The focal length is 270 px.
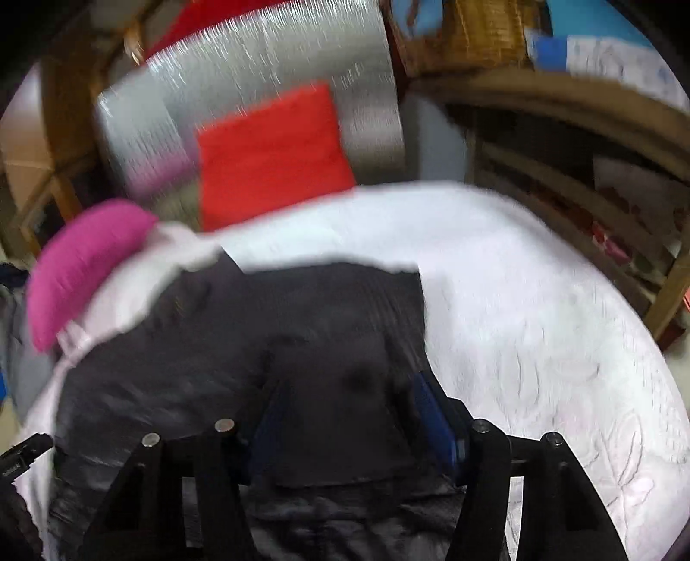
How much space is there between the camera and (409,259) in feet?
0.969

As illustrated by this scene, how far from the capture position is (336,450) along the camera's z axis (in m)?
0.134

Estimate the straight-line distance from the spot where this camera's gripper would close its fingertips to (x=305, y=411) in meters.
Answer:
0.051

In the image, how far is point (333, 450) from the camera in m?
0.135

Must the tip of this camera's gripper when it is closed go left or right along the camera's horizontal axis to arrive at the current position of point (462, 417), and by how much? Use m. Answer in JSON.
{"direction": "right", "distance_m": 0.037}

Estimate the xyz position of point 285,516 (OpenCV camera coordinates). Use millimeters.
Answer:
(-35, 115, 106)

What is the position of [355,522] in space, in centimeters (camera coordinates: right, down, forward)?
(0.3, 11.6, 10.5)

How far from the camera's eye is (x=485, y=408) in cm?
15.9

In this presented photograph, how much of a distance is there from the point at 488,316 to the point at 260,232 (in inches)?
15.30

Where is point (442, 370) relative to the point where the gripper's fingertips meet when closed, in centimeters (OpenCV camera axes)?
(7.1, 1.5, 6.3)

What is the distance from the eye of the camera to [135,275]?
15.28 inches

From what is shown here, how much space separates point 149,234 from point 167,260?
0.371ft

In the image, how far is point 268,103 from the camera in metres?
0.566

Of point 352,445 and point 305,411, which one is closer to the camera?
point 352,445

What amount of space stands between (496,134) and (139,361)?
101.9 cm

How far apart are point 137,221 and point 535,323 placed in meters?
0.612

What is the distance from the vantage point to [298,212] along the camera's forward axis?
18.85 inches

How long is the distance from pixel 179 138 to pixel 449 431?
95.5 centimetres

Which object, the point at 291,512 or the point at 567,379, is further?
the point at 567,379

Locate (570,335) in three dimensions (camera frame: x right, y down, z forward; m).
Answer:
(0.202, 0.029, 0.178)

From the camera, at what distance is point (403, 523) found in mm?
101

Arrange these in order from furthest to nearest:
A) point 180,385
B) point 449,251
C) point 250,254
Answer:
point 250,254 > point 449,251 > point 180,385

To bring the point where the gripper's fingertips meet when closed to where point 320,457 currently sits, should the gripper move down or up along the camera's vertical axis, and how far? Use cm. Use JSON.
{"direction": "down", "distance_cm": 5.1}

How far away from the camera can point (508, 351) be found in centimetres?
18.7

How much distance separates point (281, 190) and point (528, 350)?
1.828 feet

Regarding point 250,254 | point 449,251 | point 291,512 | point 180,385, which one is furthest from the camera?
point 250,254
